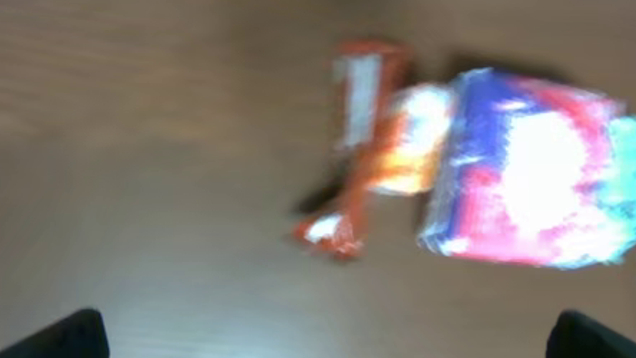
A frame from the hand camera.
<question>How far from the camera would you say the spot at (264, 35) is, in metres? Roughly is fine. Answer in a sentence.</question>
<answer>In this image, the depth of the spot at (264, 35) is roughly 0.36 metres.</answer>
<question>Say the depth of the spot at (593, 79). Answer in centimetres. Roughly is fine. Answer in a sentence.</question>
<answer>The spot at (593, 79) has a depth from the camera of 40 centimetres.</answer>
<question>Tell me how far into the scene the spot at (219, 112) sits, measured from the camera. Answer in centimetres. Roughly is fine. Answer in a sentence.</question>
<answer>Seen from the camera, the spot at (219, 112) lies at a depth of 35 centimetres.</answer>
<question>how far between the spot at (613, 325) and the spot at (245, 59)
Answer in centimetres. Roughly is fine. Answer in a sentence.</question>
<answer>The real-world distance between the spot at (613, 325) and the spot at (245, 59) is approximately 39 centimetres.</answer>
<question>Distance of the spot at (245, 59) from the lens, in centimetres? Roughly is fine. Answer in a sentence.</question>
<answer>The depth of the spot at (245, 59) is 35 centimetres.</answer>
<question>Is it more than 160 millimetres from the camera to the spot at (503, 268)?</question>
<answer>Yes.</answer>
